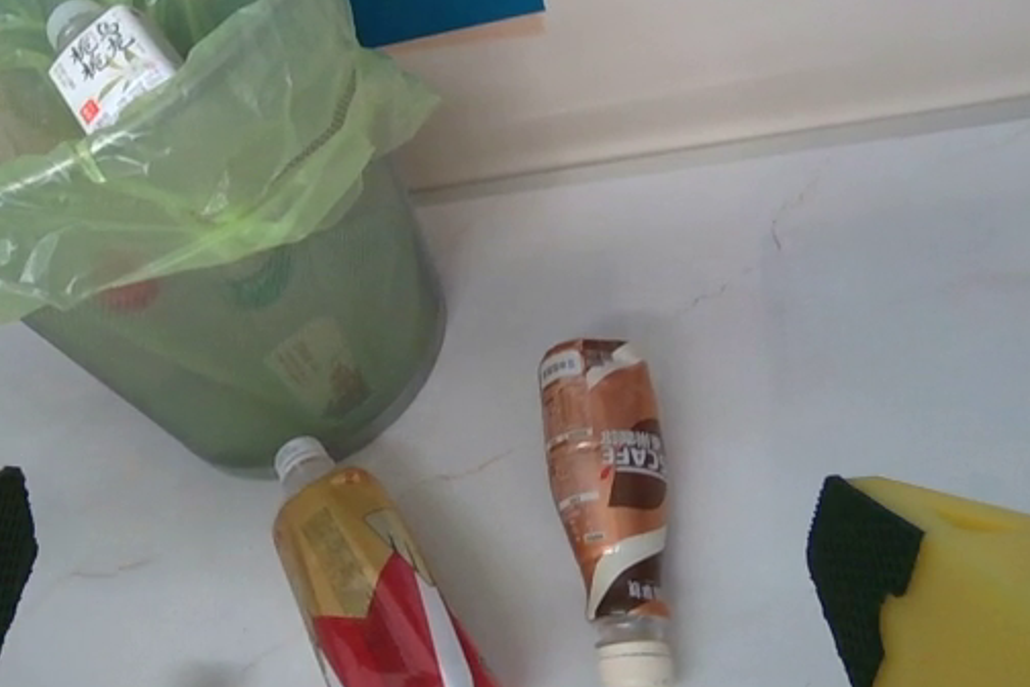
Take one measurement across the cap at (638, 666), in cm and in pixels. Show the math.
Actual size ~ 3.1 cm
Edges: (600, 669), (672, 665)
Apparent size = sqrt((672 - 600)**2 + (669 - 665)**2) = 72 px
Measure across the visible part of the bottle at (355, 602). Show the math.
Actual size ~ 6.2 cm
Edges: (309, 629), (424, 563)
Apparent size = sqrt((424 - 309)**2 + (629 - 563)**2) = 133 px
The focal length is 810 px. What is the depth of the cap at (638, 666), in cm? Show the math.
Distance from the camera = focal length * actual size / apparent size = 810 * 3.1 / 72 = 34.9 cm
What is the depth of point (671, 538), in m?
0.402
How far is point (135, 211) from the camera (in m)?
0.313
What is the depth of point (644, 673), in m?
0.341
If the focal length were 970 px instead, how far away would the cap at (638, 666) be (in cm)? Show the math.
Distance from the camera = focal length * actual size / apparent size = 970 * 3.1 / 72 = 41.8 cm
